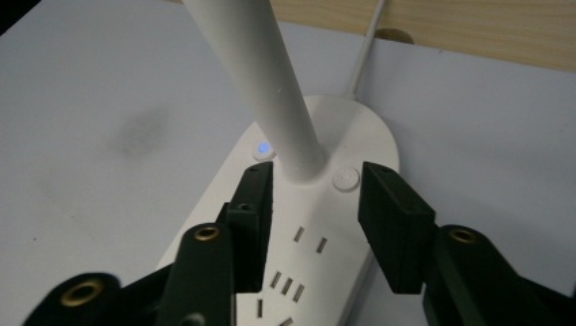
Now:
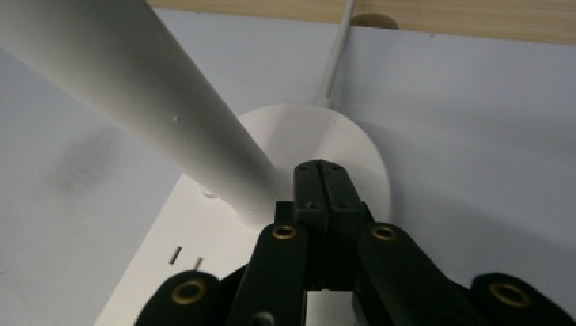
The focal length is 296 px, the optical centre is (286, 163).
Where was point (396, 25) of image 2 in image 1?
[411, 40]
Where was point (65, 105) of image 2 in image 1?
[121, 84]
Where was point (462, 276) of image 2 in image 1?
hidden
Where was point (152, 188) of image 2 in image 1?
[202, 157]
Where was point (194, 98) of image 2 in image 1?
[290, 81]
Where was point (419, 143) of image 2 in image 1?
[423, 134]
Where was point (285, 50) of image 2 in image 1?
[319, 53]
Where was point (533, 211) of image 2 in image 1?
[504, 188]
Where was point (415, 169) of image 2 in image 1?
[418, 153]
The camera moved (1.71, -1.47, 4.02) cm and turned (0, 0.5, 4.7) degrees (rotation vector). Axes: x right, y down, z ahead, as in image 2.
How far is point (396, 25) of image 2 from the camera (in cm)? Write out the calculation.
In image 1: (411, 40)
Lens distortion: small
With the camera's turn undone = (411, 40) rotated by (0, -0.5, -4.7) degrees = (398, 31)
Shift in y = 31 − 25 = 6 px, too small to triangulate
Estimated depth ≈ 18.4 cm
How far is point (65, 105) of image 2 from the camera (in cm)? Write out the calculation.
In image 1: (121, 84)
Lens distortion: small
With the camera's turn undone = (121, 84) rotated by (0, -0.5, -4.7) degrees = (112, 98)
Shift in x = 112 − 65 = 47 px
Pixels from centre = 112 − 286 = -174 px
Depth = (focal length × move right − pixels from centre × move ahead) / shift = (296 × 1.71 − (-174) × 4.02) / 47 = (506.16 − (-699.48)) / 47 = 1205.64 / 47 = 25.7 cm
